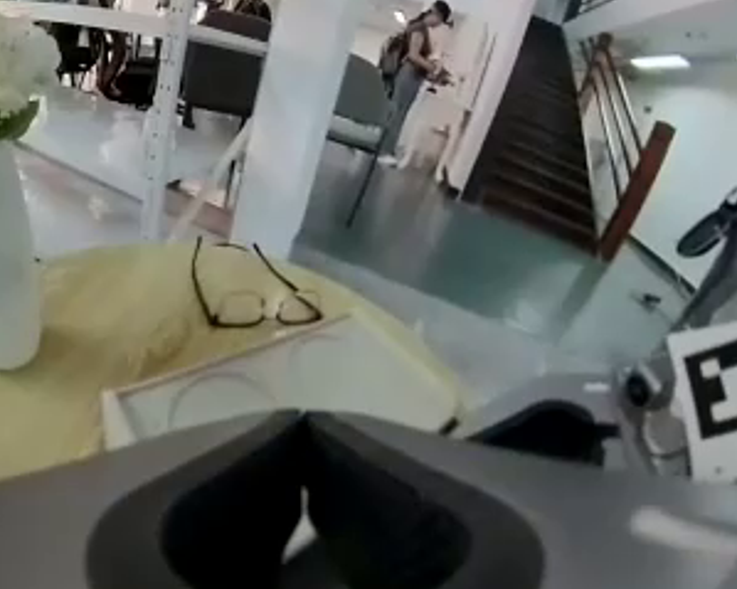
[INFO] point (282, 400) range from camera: 272 mm
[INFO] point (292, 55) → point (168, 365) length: 1042 mm
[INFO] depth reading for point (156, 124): 714 mm
